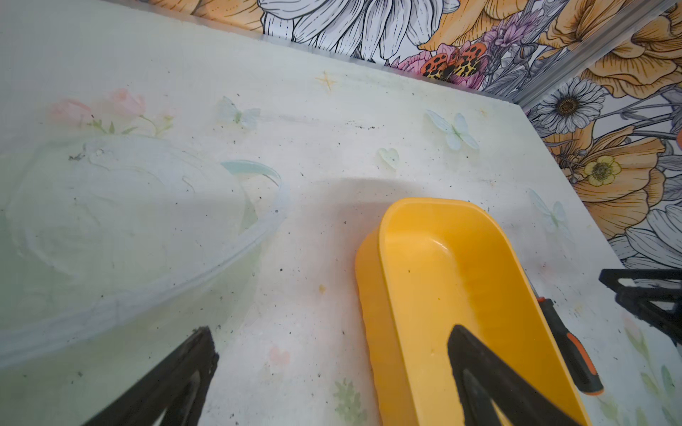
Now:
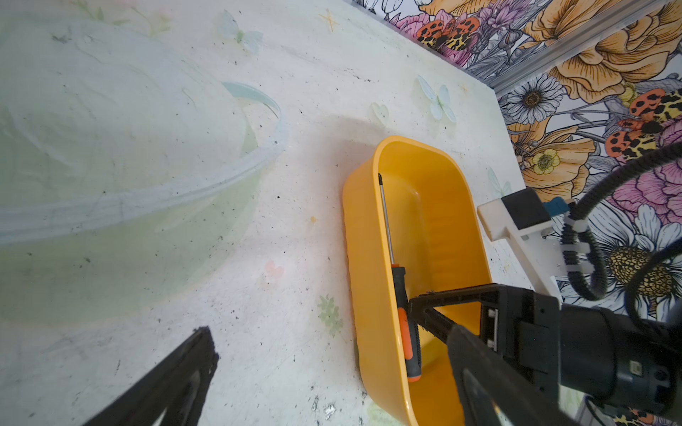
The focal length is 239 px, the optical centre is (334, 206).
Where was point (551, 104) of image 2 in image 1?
[592, 107]
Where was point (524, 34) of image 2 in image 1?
[540, 45]
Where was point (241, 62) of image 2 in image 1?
[239, 140]
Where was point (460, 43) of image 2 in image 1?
[470, 68]
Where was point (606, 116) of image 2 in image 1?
[669, 109]
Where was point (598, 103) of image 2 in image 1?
[653, 97]
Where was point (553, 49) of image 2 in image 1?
[580, 51]
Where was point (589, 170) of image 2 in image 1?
[665, 174]
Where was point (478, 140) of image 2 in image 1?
[509, 161]
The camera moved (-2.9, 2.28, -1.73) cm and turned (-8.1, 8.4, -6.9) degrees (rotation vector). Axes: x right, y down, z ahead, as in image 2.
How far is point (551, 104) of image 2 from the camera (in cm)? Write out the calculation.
In image 1: (592, 107)
Lens distortion: small
With the camera's turn undone = (592, 107) rotated by (8.1, -8.4, 6.9) degrees = (548, 110)
Disparity in y = 110 - 104 = 6 px, too small to triangulate
Estimated depth ~ 64.2 cm
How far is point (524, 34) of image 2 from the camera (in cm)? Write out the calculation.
In image 1: (540, 45)
Lens distortion: small, but non-square pixels can throw off triangulation
Estimated depth ~ 56.4 cm
